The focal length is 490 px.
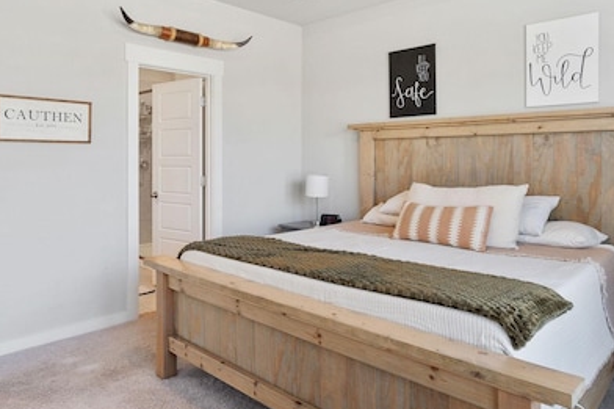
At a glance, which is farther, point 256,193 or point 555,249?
point 256,193

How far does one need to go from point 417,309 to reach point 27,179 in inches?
103

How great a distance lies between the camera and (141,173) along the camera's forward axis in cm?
617

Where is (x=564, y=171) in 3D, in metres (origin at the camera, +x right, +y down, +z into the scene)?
(1.68, -0.22, 3.20)

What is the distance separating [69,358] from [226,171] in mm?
1897

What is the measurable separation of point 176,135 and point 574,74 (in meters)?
3.23

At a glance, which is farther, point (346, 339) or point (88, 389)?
point (88, 389)

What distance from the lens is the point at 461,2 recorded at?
359 cm

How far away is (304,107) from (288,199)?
0.94 metres

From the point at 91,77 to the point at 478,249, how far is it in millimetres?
2780

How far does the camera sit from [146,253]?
6035mm

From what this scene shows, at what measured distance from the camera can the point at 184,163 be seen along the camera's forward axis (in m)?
4.38

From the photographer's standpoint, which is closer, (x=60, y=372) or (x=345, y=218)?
(x=60, y=372)

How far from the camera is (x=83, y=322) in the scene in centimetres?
345

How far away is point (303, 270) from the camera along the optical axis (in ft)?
7.20

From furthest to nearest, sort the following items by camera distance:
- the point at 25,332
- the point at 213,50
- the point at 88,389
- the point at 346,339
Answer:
the point at 213,50 > the point at 25,332 > the point at 88,389 > the point at 346,339

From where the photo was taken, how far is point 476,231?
9.08 feet

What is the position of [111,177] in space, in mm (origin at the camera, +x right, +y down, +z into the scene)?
(-1426, -201, 3527)

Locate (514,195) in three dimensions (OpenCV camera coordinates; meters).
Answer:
(1.25, -0.06, 2.95)

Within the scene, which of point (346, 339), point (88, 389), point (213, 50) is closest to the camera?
point (346, 339)

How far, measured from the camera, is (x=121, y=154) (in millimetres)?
3561

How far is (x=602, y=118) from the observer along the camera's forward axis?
2989mm

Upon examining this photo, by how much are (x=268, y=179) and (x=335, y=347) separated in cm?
289
